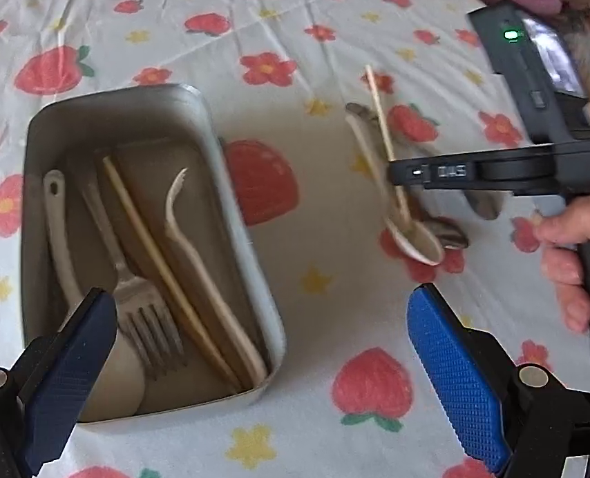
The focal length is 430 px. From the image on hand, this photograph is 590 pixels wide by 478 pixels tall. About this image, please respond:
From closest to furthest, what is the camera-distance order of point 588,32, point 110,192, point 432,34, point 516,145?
1. point 110,192
2. point 516,145
3. point 432,34
4. point 588,32

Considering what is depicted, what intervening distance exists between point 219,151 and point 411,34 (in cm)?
35.0

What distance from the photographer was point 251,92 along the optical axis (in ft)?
1.168

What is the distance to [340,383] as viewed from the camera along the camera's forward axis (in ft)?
0.785

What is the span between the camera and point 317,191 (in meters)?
0.309

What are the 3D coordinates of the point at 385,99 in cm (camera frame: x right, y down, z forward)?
(8.7, -13.0, 38.2)

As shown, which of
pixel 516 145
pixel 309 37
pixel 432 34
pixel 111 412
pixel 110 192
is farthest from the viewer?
pixel 432 34

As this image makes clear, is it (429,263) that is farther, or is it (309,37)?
(309,37)

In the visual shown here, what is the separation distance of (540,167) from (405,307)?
0.424ft

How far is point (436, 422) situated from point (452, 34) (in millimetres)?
468

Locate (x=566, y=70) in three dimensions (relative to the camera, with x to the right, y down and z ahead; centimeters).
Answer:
(15.8, -8.9, 19.3)

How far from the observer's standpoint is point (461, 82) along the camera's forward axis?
0.423 meters

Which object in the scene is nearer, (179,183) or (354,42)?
(179,183)

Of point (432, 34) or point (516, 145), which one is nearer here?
point (516, 145)

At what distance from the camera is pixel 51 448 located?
2.84 inches

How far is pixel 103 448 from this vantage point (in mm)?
194

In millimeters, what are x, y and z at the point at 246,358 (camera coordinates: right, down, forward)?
(-26, 68, 232)

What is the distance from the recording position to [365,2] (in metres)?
0.488

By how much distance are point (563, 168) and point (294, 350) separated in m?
0.176

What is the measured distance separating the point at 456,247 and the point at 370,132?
0.403ft

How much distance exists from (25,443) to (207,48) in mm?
393

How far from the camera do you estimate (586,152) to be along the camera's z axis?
16.3 centimetres

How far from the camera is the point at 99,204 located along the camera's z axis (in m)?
0.263
